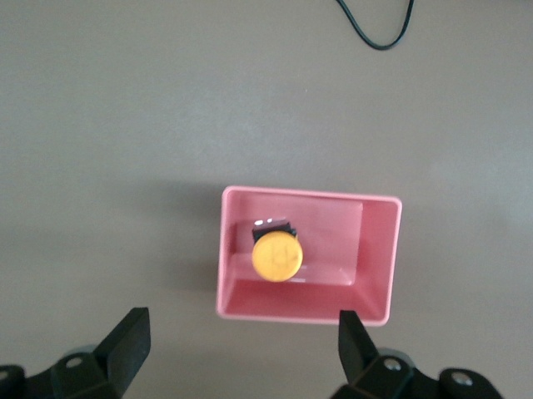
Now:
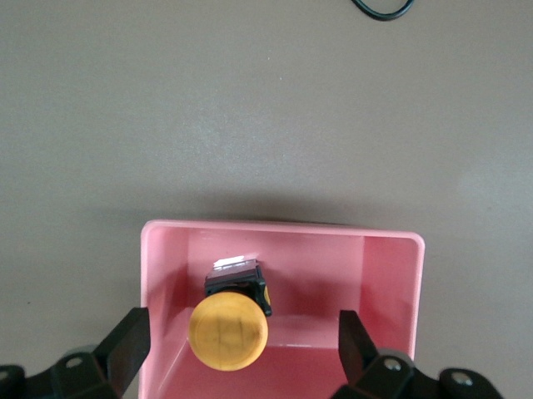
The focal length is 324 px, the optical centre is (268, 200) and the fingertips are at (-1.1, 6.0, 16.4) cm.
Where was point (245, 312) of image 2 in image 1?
[289, 243]
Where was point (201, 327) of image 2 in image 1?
[261, 252]
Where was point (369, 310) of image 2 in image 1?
[364, 257]
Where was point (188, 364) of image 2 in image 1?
[241, 286]
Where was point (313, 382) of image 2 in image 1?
[325, 302]
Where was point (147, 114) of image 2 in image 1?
[210, 113]
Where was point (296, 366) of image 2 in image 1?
[313, 291]
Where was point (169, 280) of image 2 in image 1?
[231, 229]
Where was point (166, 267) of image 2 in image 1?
[231, 219]
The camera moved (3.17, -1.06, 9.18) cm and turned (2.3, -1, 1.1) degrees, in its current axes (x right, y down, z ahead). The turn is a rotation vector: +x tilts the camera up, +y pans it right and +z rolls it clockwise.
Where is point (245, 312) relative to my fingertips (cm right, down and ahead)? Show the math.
Match in image 1: (289, 243)
Lens distortion: small
With the camera's turn undone = (289, 243) rotated by (-2.3, 1, -1.1) degrees = (296, 256)
Shift in y = 256 − 312 = -56 px
Pixels from centre = 256 − 200 = 56 px
Depth = (focal length × move down − pixels from centre × move ahead) / shift = (324 × (-1.06) − 56 × 9.18) / (-56) = (-343.44 − 514.08) / (-56) = -857.52 / (-56) = 15.3 cm
Right of the camera = (x − centre x) × depth / focal length = (245 − 268) × 15.3 / 324 = -1.1 cm
Down from the camera = (y − centre y) × depth / focal length = (312 − 200) × 15.3 / 324 = 5.3 cm
Offset = (right, down, depth) − fingertips = (-1.1, 5.3, 15.3) − (-1.1, 6.0, 16.4) = (0.0, -0.7, -1.1) cm
Between the fingers? yes
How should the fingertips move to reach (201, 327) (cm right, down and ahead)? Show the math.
Match in image 1: (261, 252)
Lens distortion: small
With the camera's turn undone = (261, 252) rotated by (-2.3, 1, -1.1) degrees = (268, 265)
Shift in x = 268 − 201 = 67 px
Pixels from centre = 268 − 268 = 0 px
Depth = (focal length × move right − pixels from centre × move ahead) / shift = (324 × 3.17 − 0 × 9.18) / 67 = (1027.08 − 0) / 67 = 1027.08 / 67 = 15.3 cm
Right of the camera = (x − centre x) × depth / focal length = (201 − 268) × 15.3 / 324 = -3.2 cm
Down from the camera = (y − centre y) × depth / focal length = (327 − 200) × 15.3 / 324 = 6.0 cm
Offset = (right, down, depth) − fingertips = (-3.2, 6.0, 15.3) − (-1.1, 6.0, 16.4) = (-2.1, 0.0, -1.1) cm
Between the fingers? maybe
